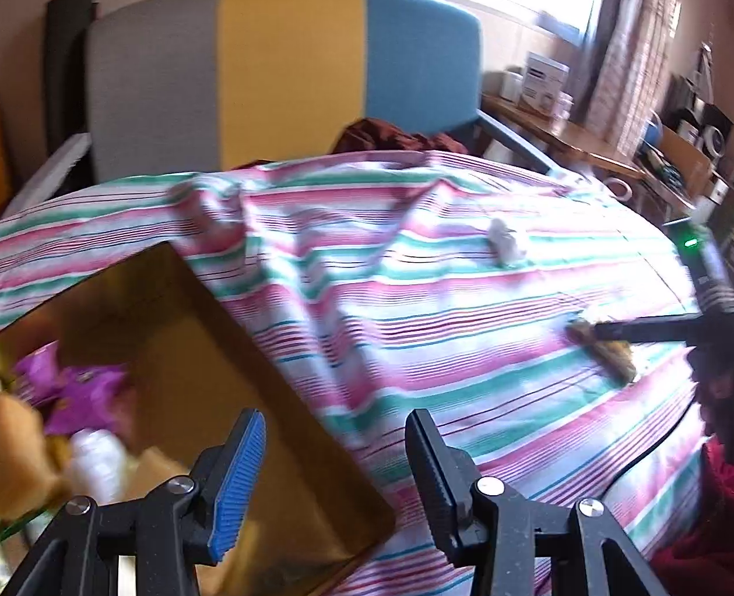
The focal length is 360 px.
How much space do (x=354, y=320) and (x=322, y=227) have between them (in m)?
0.147

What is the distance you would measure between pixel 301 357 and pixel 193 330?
9.6 centimetres

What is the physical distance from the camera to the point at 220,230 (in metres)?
0.343

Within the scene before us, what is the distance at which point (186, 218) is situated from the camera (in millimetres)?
373

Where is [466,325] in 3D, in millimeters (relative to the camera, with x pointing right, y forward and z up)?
(91, 320, -24)

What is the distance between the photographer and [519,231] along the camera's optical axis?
39.8 cm

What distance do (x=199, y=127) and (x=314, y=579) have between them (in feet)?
3.143

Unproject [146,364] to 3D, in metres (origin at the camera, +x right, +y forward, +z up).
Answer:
(-0.172, 0.238, -0.051)

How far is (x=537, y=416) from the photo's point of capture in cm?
25.8

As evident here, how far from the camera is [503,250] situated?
1.319 feet

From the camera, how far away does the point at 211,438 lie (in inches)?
8.25

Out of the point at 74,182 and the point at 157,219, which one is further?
the point at 74,182

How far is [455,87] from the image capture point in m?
0.910

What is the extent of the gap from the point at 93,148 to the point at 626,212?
1360mm

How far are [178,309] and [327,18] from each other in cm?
86.2

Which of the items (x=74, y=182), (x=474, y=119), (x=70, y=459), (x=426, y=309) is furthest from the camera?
(x=474, y=119)

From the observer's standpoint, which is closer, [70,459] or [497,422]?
[70,459]

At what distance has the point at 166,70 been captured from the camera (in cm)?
66.8

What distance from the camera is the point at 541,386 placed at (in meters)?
0.281

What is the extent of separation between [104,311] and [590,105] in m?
1.871

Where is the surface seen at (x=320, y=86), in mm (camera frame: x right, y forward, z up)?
(-107, 814, 554)

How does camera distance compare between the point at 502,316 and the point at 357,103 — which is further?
the point at 357,103

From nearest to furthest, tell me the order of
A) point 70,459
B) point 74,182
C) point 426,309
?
point 70,459, point 426,309, point 74,182
